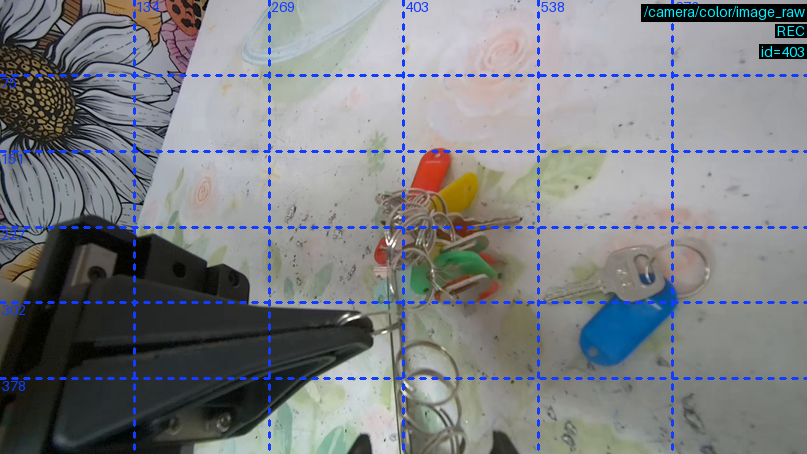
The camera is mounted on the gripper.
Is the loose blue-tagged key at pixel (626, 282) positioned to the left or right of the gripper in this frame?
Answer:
right
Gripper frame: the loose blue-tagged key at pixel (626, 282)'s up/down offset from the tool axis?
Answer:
up 0.011 metres
